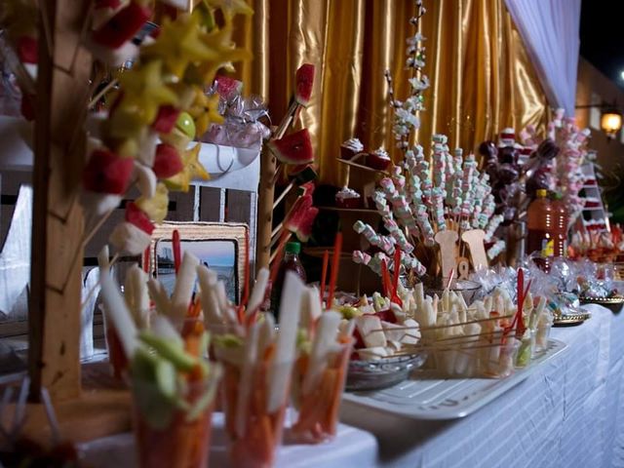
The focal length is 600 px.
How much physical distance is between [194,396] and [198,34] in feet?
1.07

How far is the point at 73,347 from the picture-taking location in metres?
0.63

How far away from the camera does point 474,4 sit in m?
2.64

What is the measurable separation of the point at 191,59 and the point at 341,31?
1790mm

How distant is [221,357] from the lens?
54 centimetres

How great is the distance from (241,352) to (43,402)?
21cm

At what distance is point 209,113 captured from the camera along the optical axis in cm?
68

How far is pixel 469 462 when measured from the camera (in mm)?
766

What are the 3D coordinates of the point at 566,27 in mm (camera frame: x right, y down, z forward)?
(1213, -981, 2867)

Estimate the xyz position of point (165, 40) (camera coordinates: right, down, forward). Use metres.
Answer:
(-0.13, -0.17, 0.54)

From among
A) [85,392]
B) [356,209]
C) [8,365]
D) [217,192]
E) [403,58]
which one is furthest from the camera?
[403,58]

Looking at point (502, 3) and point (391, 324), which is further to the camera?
point (502, 3)

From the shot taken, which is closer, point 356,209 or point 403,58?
point 356,209

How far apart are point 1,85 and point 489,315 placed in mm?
782

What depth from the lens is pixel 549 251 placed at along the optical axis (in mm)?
2205

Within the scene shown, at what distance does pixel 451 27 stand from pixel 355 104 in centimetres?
63

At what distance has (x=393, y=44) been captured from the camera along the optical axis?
2.35 metres

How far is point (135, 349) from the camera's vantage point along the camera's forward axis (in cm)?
45

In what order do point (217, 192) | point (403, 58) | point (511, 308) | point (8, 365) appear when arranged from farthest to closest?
1. point (403, 58)
2. point (217, 192)
3. point (511, 308)
4. point (8, 365)

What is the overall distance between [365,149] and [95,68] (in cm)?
146

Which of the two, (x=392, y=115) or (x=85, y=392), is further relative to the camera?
(x=392, y=115)

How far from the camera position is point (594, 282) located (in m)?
1.74

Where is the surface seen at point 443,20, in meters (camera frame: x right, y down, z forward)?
(0.55, -0.89, 2.53)
